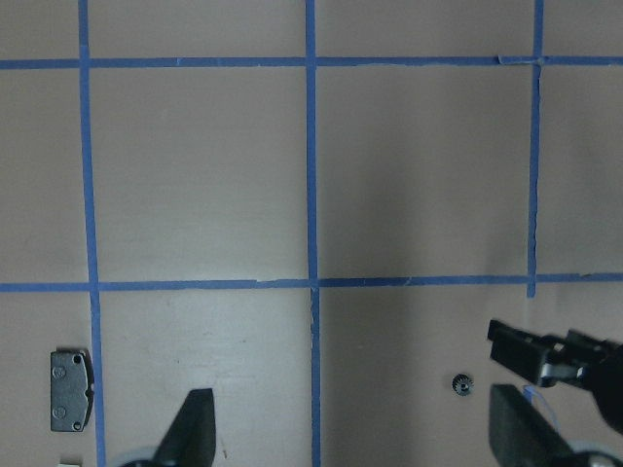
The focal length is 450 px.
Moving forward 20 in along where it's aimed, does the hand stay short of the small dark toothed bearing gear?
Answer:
no
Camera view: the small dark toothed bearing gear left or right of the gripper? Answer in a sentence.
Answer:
Horizontally, the small dark toothed bearing gear is offset from the gripper to the right.
